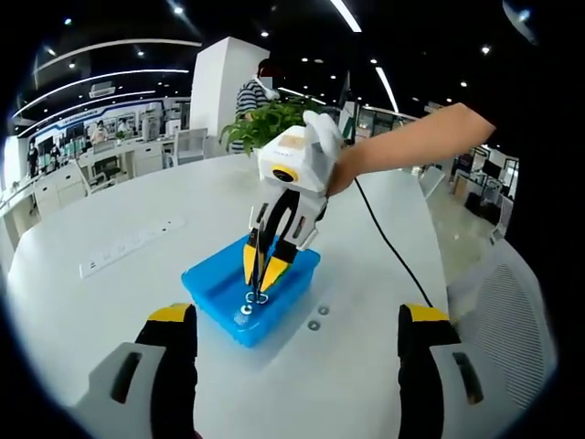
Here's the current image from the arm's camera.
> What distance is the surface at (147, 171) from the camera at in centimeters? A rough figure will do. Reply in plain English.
In this image, the depth of the surface at (147, 171) is roughly 188 centimeters.
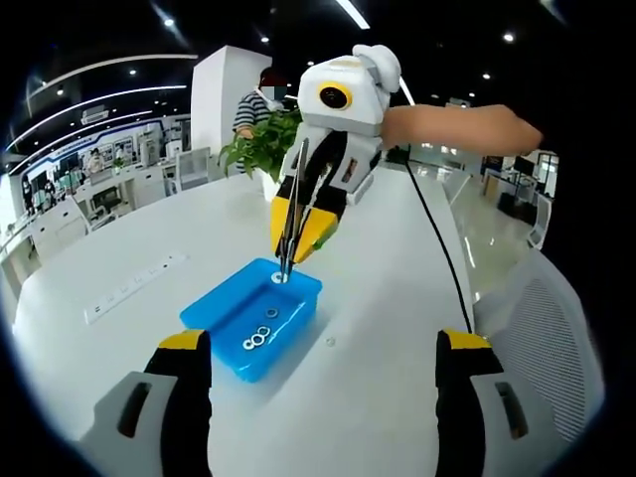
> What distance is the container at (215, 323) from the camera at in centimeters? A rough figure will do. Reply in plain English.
In this image, the depth of the container at (215, 323) is roughly 26 centimeters.
